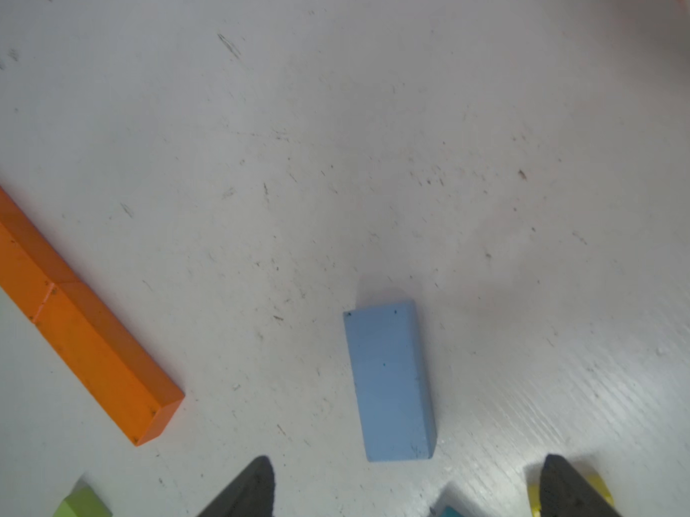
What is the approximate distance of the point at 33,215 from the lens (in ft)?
0.726

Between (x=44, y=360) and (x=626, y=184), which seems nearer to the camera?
(x=626, y=184)

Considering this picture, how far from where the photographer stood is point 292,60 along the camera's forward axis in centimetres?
16.3

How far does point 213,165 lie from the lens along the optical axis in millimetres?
177

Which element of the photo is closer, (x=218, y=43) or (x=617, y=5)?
(x=617, y=5)

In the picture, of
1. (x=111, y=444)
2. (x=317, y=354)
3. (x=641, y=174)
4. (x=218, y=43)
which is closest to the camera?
(x=641, y=174)

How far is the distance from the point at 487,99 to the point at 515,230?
0.163ft

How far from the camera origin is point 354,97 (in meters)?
0.152

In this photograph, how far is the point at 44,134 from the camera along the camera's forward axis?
218 mm

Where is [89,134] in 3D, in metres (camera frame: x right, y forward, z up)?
(-0.139, 0.206, 0.063)

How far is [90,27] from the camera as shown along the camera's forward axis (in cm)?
20.6

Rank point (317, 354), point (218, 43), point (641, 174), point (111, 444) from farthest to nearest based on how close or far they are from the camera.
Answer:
point (111, 444), point (218, 43), point (317, 354), point (641, 174)

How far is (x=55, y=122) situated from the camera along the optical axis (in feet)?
0.705

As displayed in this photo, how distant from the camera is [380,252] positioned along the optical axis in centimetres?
14.6

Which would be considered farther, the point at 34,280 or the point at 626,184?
the point at 34,280

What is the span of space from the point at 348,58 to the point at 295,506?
0.636 ft

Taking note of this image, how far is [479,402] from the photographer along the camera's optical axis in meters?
0.130

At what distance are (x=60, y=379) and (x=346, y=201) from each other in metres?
0.199

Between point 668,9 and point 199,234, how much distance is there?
21.0 centimetres

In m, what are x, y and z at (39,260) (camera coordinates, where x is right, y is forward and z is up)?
(-0.167, 0.206, -0.002)

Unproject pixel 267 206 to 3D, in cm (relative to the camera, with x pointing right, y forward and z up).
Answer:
(-3.5, 16.6, 2.2)

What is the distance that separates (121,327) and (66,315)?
28 millimetres

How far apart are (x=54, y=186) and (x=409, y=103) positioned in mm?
207
